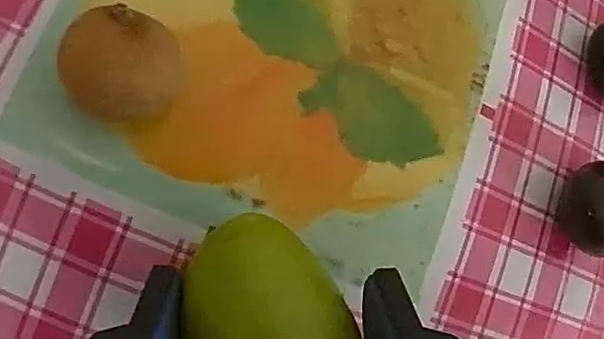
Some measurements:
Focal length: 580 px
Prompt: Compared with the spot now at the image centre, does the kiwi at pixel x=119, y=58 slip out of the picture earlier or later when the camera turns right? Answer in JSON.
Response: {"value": "earlier"}

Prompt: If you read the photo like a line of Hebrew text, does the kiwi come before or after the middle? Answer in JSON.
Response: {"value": "after"}

